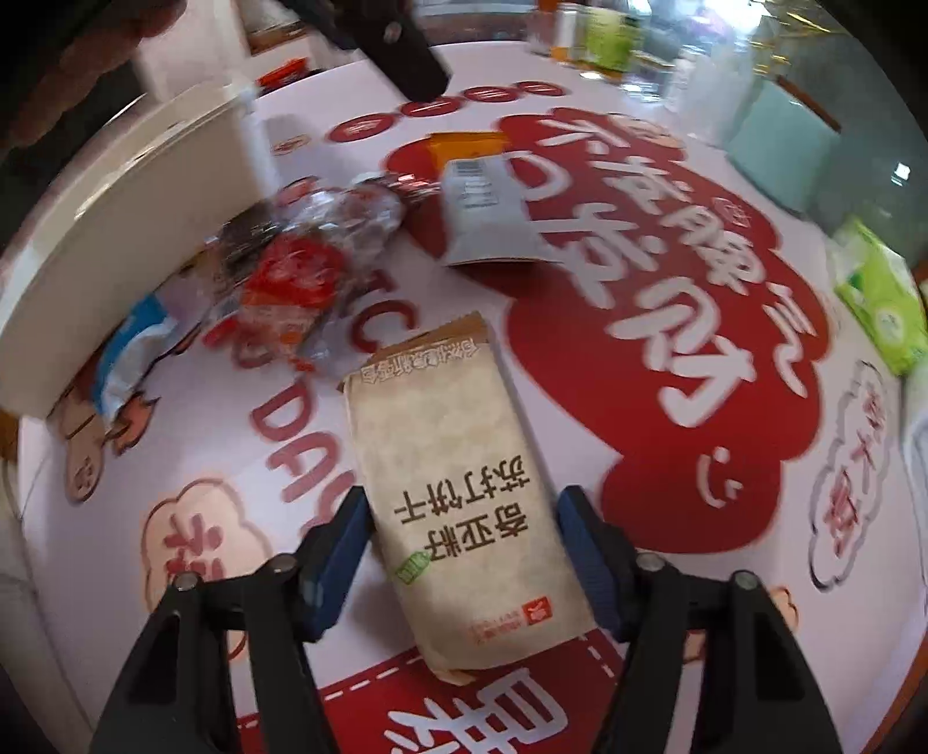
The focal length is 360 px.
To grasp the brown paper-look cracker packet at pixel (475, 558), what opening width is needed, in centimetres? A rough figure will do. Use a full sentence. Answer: A gripper closing on the brown paper-look cracker packet at pixel (475, 558) needs an opening of about 6 cm.
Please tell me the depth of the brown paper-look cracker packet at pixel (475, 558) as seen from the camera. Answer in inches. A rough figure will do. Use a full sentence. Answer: The brown paper-look cracker packet at pixel (475, 558) is at a depth of 4 in.
